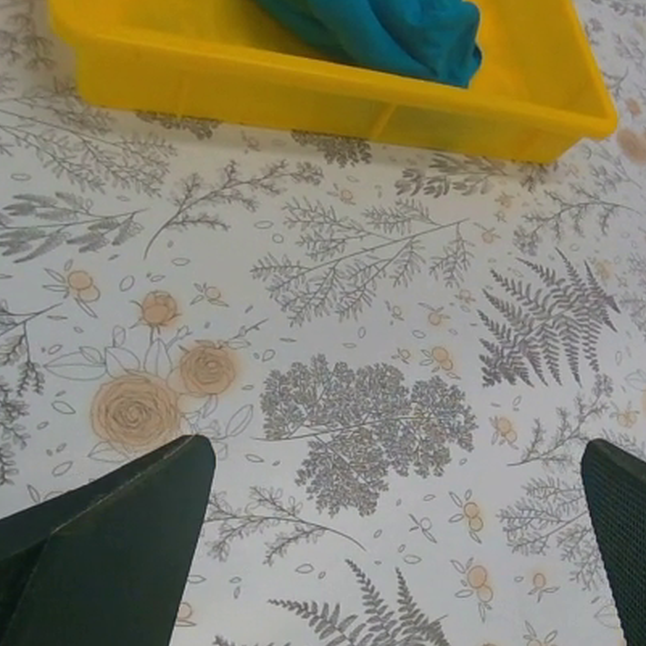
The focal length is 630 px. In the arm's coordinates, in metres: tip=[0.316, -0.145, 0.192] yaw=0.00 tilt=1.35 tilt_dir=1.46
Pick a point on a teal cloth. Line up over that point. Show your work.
Teal cloth: pixel (408, 29)
Spot straight below the gripper: (218, 559)
Gap right in the image ≈ 0.053 m
Gap up in the image ≈ 0.295 m
Image right, in the arm's axes = (cos(yaw), sin(yaw)) = (cos(0.00), sin(0.00)) = (1.000, 0.000)
Image up, in the arm's axes = (-sin(yaw), cos(yaw)) = (0.000, 1.000)
Move = gap right × image right + gap up × image up = 0.053 × (1.000, 0.000) + 0.295 × (0.000, 1.000) = (0.053, 0.295) m
Target = tip + move = (0.316, -0.145) + (0.053, 0.295) = (0.369, 0.150) m
Distance to move = √(0.053² + 0.295²) = 0.300 m
Already lined up (within 0.02 m)? 0.300 ≥ 0.02, so no
